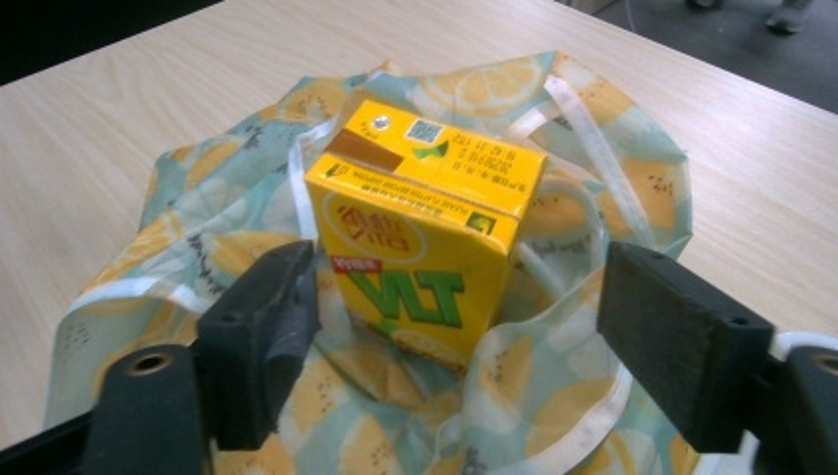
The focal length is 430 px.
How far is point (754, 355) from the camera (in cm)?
6.5
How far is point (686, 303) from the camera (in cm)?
7.2
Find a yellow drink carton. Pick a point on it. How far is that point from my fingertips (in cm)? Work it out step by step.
Where the fingertips would meet: pixel (452, 262), depth ≈ 11.2 cm
Yellow drink carton: pixel (423, 187), depth ≈ 12.3 cm
Ahead = object depth − fingertip depth = 12.3 − 11.2 = 1.1 cm
Right of the fingertips ≈ -0.7 cm
Down from the fingertips ≈ -2.1 cm
Total distance = √(ahead² + right² + down²) = √(1.1² + (-0.7)² + (-2.1)²) = 2.5 cm
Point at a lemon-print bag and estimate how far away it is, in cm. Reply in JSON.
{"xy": [546, 410], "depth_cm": 12.1}
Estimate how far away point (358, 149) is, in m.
0.131
